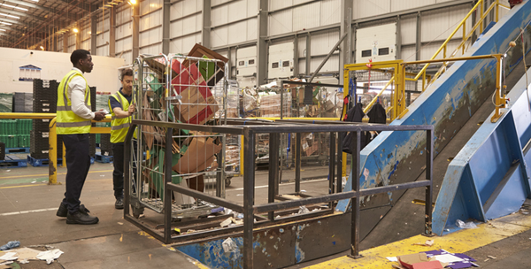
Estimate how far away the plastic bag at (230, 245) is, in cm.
377.0
